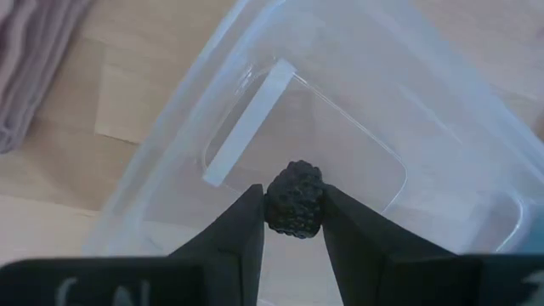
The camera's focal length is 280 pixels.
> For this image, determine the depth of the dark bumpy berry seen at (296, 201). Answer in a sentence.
The camera is 9.3cm from the dark bumpy berry seen at (296, 201).
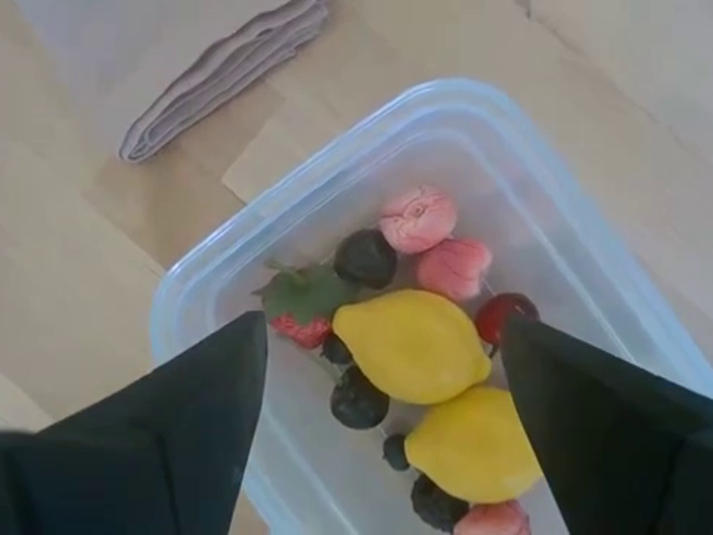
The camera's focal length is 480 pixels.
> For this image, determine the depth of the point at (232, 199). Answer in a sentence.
The camera is 20.8cm from the point at (232, 199).
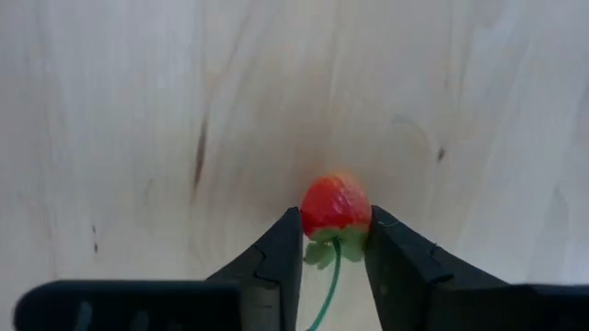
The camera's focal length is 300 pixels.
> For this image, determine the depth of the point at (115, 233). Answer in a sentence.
The camera is 10.6cm from the point at (115, 233).
